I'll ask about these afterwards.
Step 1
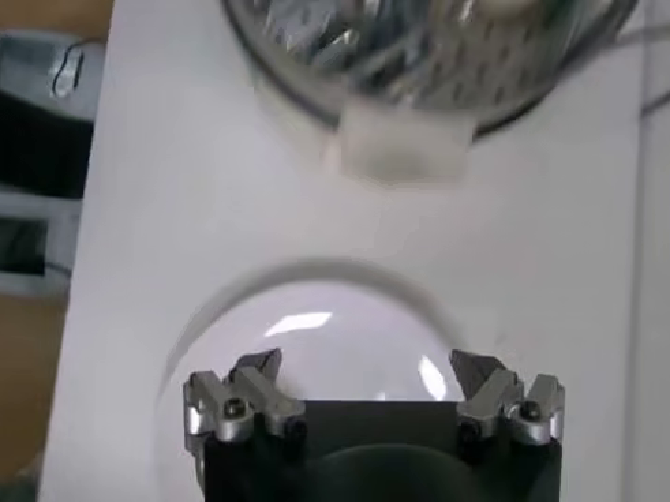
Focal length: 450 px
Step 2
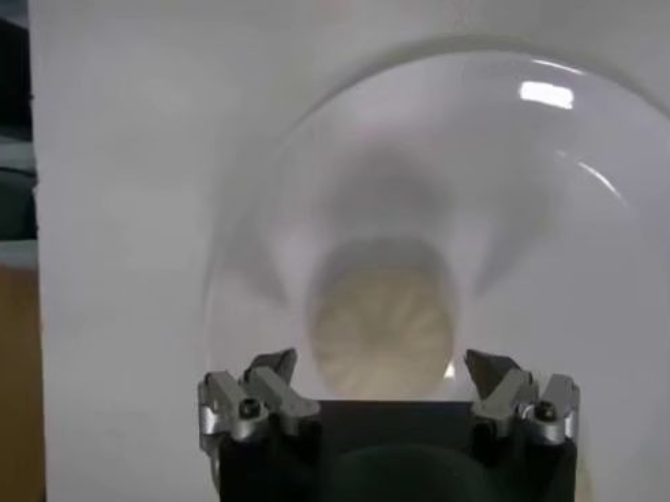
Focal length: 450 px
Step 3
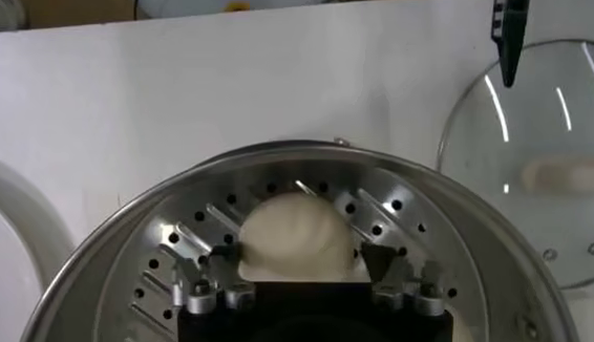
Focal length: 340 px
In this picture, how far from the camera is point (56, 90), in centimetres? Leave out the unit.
35.1
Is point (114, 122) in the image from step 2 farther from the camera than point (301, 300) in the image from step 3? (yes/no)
yes
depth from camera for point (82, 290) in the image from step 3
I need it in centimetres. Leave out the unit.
18.7
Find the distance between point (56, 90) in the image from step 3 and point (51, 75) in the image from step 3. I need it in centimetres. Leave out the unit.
1.7
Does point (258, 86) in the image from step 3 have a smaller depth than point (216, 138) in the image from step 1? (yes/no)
yes
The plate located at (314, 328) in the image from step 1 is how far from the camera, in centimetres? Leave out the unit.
45.3
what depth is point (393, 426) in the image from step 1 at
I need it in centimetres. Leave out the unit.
14.8
